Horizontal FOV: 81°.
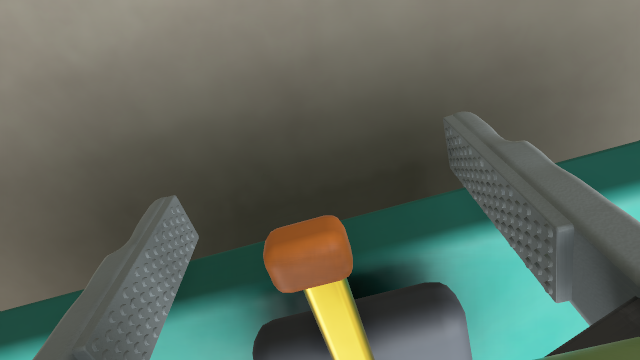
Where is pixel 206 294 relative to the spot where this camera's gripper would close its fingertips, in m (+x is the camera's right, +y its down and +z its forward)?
(-0.048, 0.051, 0.023)

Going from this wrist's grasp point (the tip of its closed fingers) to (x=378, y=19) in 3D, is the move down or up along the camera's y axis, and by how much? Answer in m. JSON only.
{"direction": "up", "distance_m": 0.335}

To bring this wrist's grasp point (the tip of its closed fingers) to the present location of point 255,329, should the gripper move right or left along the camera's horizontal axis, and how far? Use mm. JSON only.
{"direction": "left", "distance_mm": 27}

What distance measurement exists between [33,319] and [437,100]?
32.87 inches

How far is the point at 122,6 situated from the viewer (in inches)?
29.56

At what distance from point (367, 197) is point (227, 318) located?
831 mm

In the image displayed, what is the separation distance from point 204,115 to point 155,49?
16.7cm

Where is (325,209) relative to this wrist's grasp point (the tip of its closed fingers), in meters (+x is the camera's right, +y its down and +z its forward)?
(0.018, 0.078, 0.848)

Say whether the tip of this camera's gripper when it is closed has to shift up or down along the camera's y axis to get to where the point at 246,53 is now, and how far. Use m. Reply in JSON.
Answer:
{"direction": "up", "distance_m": 0.271}

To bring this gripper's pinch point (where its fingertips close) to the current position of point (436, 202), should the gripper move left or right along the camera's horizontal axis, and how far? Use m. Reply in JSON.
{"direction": "right", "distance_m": 0.058}

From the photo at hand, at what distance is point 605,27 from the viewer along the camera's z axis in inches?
31.76

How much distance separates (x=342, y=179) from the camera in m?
0.954

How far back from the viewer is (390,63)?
82.4 centimetres

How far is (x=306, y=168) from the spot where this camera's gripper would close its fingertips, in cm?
79.0

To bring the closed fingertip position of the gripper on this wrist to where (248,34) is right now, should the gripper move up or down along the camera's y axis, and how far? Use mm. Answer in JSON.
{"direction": "up", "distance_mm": 305}

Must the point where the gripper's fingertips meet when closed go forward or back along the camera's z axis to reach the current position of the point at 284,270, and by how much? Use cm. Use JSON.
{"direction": "back", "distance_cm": 6.2}

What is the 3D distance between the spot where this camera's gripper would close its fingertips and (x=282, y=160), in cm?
78.3

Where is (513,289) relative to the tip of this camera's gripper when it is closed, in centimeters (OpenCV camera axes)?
(8.9, 4.8, 2.1)

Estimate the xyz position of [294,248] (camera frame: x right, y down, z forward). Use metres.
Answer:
(-0.006, 0.015, 0.083)

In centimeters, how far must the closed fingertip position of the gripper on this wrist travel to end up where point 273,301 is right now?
5.8
